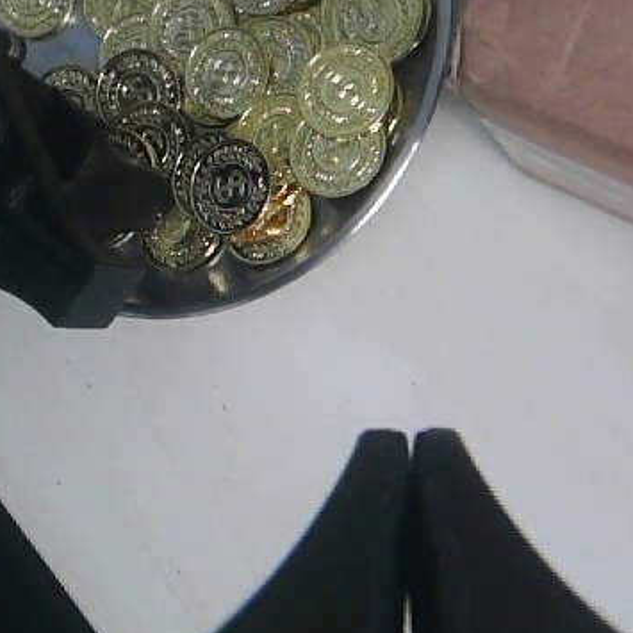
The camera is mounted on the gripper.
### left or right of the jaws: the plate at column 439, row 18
right

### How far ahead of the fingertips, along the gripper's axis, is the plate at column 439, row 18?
17.1 cm

